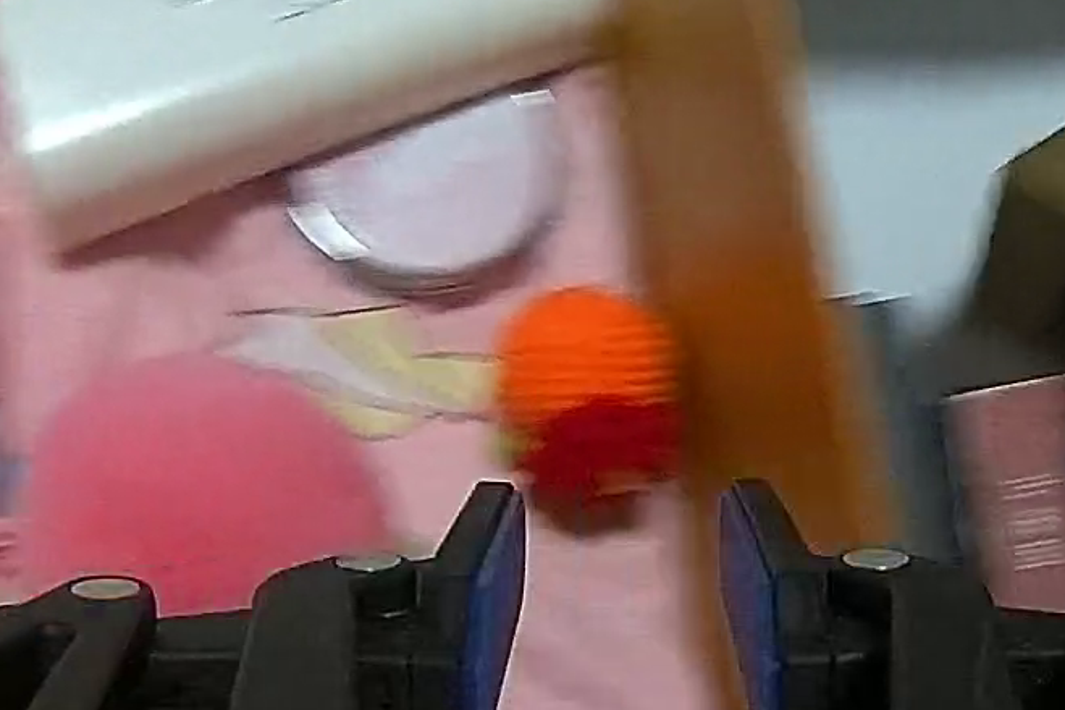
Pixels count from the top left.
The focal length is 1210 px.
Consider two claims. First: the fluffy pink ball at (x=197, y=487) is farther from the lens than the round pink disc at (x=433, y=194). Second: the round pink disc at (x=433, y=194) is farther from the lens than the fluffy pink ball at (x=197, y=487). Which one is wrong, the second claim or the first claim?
The first claim.

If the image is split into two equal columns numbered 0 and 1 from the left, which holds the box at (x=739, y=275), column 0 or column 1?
Column 1.

